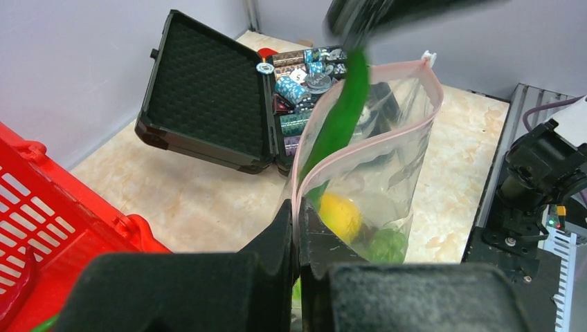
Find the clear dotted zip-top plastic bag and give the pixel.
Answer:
(405, 166)

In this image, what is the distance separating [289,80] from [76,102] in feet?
1.410

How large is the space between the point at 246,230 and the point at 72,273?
278 millimetres

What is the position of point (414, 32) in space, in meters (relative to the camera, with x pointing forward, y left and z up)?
(0.697, -0.274, 0.313)

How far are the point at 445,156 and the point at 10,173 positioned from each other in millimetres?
667

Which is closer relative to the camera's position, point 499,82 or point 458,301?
point 458,301

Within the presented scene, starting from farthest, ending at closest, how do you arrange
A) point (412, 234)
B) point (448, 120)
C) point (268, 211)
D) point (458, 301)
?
point (448, 120), point (268, 211), point (412, 234), point (458, 301)

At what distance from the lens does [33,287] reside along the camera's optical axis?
0.446 m

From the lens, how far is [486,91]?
0.702 metres

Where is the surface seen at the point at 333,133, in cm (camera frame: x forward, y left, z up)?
(15.8, -1.8, 1.7)

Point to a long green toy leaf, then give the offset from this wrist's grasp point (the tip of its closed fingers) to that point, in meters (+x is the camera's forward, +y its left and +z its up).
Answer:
[342,114], offset (0.006, -0.023, 0.046)

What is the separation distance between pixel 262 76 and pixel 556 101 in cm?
61.3

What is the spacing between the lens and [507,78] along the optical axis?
2.160ft

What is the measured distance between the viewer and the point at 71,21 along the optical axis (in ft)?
1.760

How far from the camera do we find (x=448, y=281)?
0.106 ft

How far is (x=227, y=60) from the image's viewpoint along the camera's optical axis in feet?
2.078

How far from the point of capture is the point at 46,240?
0.464 m

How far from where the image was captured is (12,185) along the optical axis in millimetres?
416

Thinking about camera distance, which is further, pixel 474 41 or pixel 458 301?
pixel 474 41
